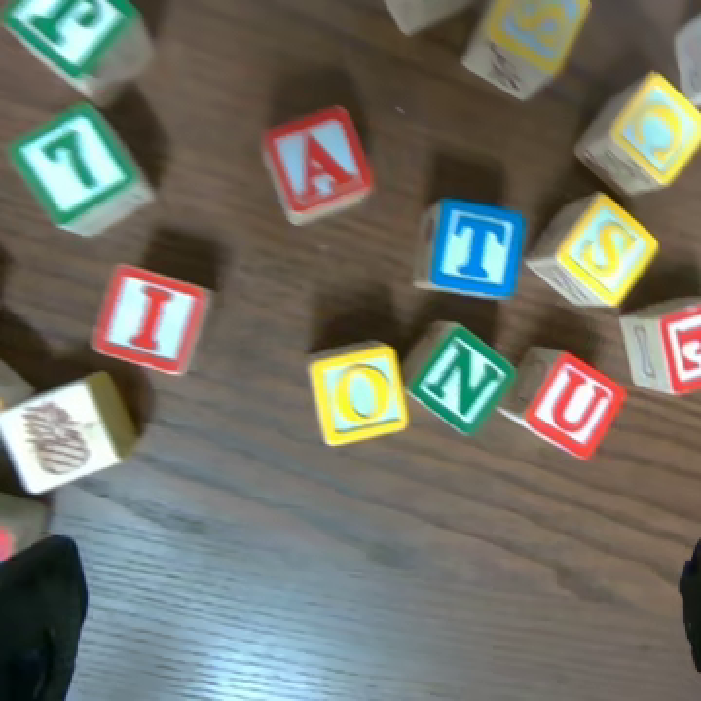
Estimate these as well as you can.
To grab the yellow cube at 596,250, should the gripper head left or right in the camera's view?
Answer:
Right
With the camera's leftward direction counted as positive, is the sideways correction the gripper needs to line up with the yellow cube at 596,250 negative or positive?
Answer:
Negative
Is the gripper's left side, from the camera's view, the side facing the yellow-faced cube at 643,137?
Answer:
No
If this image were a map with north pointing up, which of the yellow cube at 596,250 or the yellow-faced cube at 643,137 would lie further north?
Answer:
The yellow-faced cube
